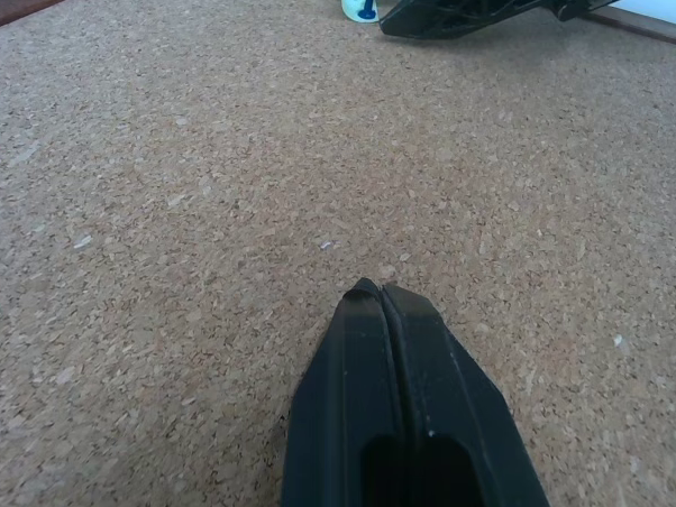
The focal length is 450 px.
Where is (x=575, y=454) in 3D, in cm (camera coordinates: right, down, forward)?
(4.9, 4.1, 9.0)

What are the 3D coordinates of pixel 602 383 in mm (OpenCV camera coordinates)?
(60, 30, 100)

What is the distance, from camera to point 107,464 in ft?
0.270

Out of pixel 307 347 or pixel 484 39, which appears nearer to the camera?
pixel 307 347

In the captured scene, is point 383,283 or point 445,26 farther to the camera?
point 445,26

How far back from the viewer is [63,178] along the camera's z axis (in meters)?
0.126

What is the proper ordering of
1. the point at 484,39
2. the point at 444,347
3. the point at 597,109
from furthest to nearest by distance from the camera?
the point at 484,39 > the point at 597,109 > the point at 444,347

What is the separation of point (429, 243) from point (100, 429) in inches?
3.45

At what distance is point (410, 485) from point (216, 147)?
0.113 m

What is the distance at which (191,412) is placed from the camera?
0.294 feet

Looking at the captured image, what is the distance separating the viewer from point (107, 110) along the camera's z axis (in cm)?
14.7

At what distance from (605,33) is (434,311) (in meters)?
0.207

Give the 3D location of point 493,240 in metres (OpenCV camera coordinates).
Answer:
(0.043, -0.004, 0.124)

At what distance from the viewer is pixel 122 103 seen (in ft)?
0.490

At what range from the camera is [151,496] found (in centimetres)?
8.0

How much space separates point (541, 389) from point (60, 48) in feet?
0.643

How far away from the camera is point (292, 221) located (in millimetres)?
123

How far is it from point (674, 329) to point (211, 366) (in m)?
0.113

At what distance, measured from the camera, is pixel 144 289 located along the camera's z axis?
106 millimetres

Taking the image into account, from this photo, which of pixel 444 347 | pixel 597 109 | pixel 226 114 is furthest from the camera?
pixel 597 109

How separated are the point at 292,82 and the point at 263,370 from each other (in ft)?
0.367

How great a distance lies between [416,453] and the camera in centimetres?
5.9

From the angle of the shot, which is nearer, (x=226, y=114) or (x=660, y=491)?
(x=660, y=491)
